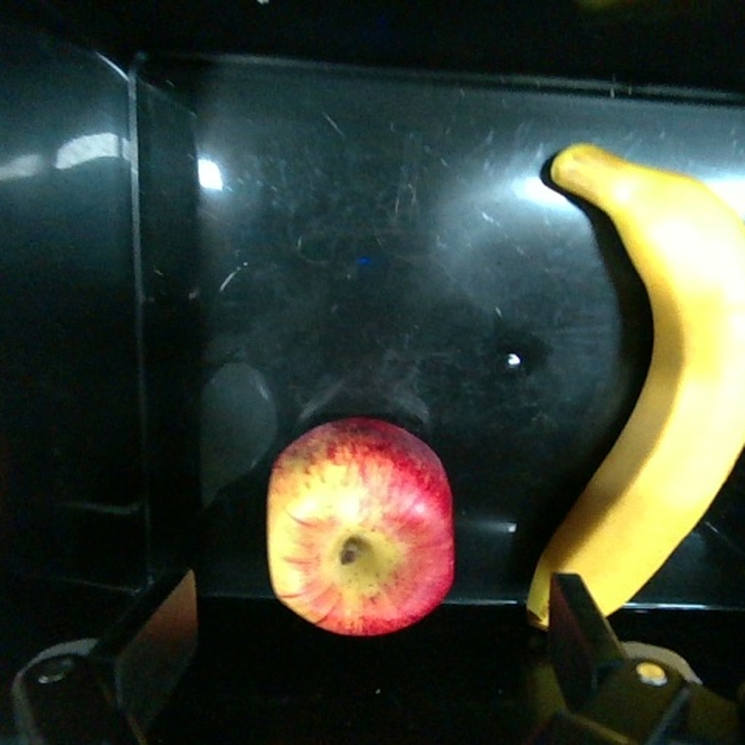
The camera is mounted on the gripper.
Is the banana lost if only the right half of the frame is kept? Answer: no
Assuming x increases rightward, does the banana have a larger x-coordinate than the image's centre pixel? Answer: yes
